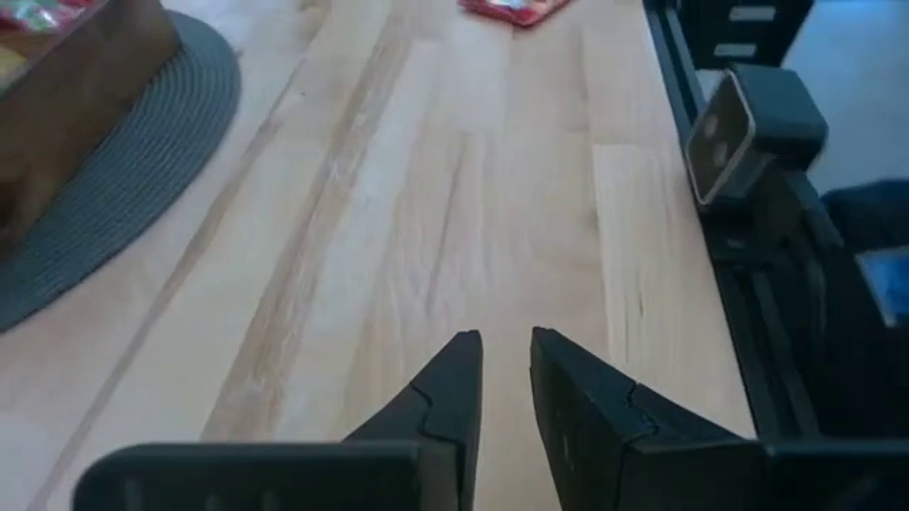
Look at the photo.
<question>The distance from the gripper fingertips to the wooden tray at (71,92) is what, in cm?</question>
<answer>28.7</answer>
